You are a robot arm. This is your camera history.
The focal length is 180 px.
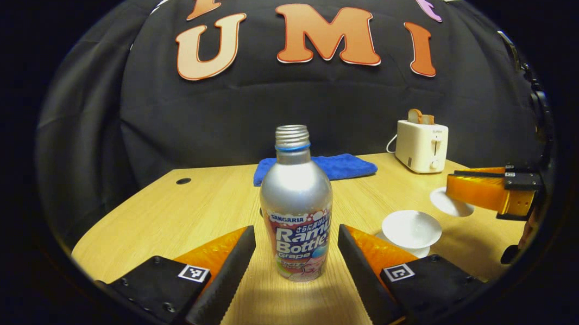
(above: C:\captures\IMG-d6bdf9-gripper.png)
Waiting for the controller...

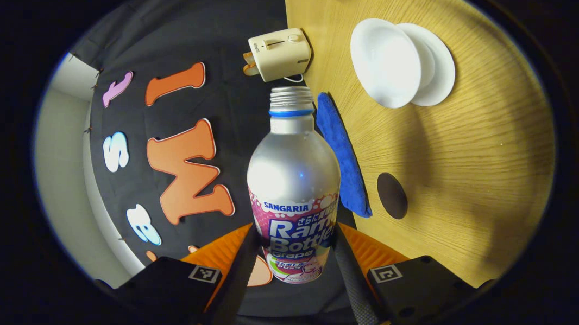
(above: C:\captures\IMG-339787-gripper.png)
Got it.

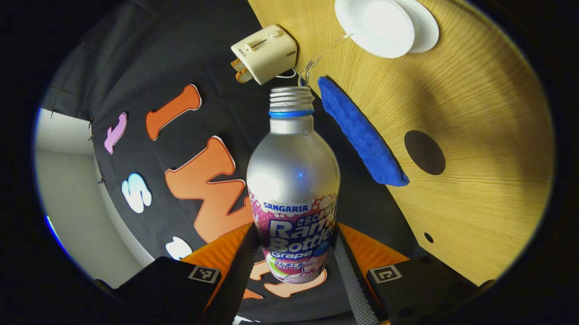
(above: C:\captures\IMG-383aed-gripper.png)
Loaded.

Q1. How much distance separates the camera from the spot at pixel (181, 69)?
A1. Approximately 46.9 cm.

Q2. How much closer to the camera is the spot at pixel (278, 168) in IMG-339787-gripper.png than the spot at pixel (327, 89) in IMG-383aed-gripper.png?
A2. 30.0 cm.

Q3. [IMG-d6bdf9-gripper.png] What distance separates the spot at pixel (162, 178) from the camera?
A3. Approximately 51.6 cm.

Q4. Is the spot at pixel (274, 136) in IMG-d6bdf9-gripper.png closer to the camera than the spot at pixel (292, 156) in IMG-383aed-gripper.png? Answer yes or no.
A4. No.

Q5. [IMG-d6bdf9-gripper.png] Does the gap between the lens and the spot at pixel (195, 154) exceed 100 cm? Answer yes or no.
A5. No.

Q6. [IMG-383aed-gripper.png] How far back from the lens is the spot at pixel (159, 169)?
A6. Approximately 60.8 cm.

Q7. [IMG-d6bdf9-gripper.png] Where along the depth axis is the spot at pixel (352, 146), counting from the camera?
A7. Approximately 61.3 cm.

